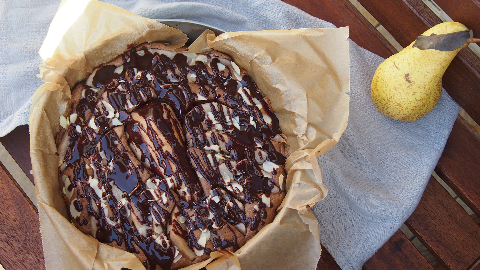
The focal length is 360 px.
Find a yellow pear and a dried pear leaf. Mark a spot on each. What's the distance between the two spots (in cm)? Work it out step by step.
Yellow pear: pixel (413, 77), depth ≈ 35.4 cm
Dried pear leaf: pixel (443, 41), depth ≈ 32.3 cm
Offset across the image ≈ 3.0 cm
Depth offset = 35.4 - 32.3 = 3.1 cm
Distance = sqrt(offset across the image^2 + depth offset^2) = sqrt(3.0^2 + 3.1^2) = 4.3 cm
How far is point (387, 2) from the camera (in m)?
0.389
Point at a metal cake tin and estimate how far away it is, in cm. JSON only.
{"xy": [191, 27], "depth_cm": 35.8}
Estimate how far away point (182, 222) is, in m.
0.322
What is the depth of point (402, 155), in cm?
39.7
